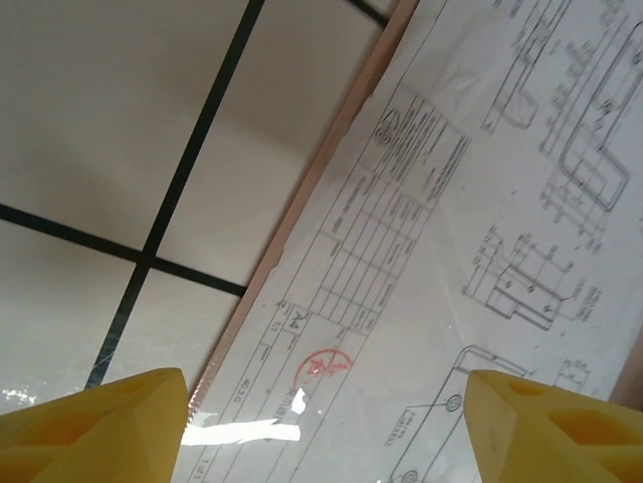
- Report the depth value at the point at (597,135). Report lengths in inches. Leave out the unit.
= 7.0
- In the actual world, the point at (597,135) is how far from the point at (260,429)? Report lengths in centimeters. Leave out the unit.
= 19.0
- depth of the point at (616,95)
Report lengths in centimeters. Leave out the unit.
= 17.6
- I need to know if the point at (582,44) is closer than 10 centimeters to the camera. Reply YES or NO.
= NO
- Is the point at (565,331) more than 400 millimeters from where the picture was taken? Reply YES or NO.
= NO
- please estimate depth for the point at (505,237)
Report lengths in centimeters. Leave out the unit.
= 17.0
